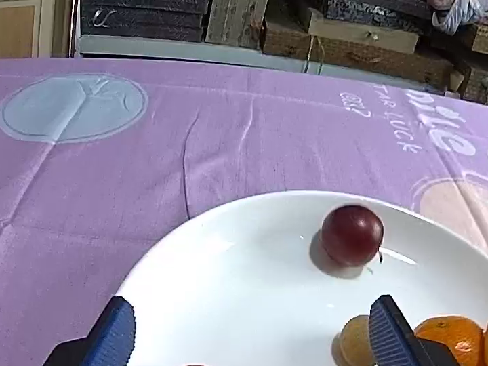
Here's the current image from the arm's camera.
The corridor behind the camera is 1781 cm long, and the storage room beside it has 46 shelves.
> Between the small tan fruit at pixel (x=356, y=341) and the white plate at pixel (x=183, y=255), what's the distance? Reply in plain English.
approx 104 millimeters
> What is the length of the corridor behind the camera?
The corridor behind the camera is 1781 cm long.
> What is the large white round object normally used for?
Serving or holding food
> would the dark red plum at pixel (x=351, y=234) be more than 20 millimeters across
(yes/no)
yes
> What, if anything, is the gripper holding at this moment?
The gripper does not appear to be holding anything.
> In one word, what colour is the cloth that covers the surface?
Purple
